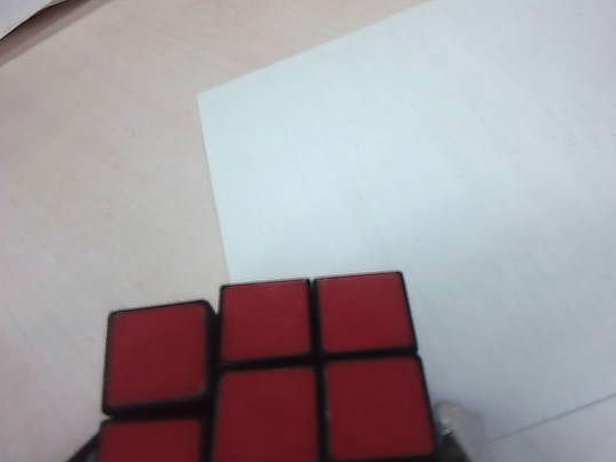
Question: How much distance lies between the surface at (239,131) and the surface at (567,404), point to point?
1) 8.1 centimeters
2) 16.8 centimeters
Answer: 2) 16.8 centimeters

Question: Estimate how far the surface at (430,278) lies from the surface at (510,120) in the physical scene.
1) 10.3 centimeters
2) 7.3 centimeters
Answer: 2) 7.3 centimeters

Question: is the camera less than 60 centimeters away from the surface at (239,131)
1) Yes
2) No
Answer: 1) Yes

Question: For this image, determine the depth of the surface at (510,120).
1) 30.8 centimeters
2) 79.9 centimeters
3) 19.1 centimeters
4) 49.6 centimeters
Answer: 3) 19.1 centimeters

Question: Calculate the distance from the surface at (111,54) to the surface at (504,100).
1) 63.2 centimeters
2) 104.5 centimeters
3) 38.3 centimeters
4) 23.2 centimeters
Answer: 4) 23.2 centimeters

